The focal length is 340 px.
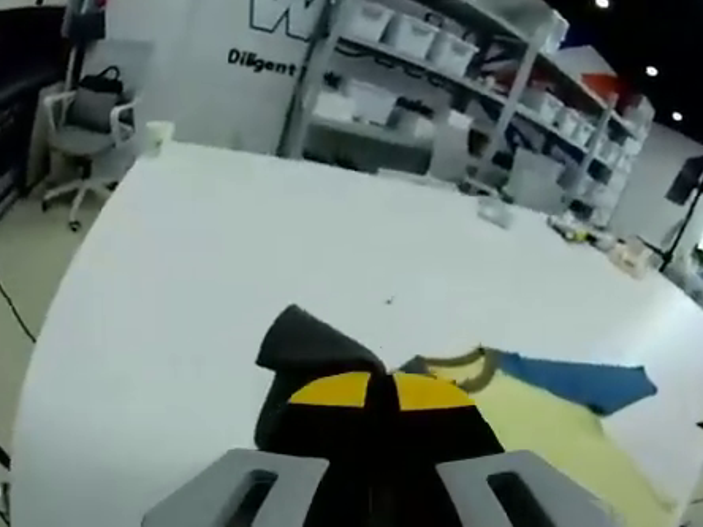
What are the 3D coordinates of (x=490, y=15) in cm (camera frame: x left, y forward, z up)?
(-95.4, 175.3, 174.6)

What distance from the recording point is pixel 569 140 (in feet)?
8.610

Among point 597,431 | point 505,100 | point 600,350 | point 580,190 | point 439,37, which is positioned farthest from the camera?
point 580,190

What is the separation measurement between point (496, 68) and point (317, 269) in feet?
10.147

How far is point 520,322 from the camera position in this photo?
0.568 metres

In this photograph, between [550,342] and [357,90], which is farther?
[357,90]

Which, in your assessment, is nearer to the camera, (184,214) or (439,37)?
(184,214)

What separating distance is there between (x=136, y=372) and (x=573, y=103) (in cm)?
439.3

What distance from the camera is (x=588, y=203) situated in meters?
3.456

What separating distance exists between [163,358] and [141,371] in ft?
0.101

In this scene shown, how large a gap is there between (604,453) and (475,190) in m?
2.207

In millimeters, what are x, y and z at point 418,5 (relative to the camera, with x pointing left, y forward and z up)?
(-497, 2080, 2058)

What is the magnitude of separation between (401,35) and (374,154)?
3.513 feet

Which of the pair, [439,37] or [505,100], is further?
[505,100]

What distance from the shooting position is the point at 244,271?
0.474 metres

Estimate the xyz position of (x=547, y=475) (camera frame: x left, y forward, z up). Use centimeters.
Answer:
(-3.6, 4.9, -4.4)

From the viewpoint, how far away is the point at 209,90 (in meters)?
2.041

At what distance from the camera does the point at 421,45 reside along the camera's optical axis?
5.912 feet

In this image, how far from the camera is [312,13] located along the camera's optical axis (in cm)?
193.5

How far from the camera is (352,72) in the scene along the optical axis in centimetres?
230.3

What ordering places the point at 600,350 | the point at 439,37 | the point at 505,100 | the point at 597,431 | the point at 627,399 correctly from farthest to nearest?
1. the point at 505,100
2. the point at 439,37
3. the point at 600,350
4. the point at 627,399
5. the point at 597,431

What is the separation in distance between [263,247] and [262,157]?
0.453 meters

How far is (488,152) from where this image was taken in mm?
2397
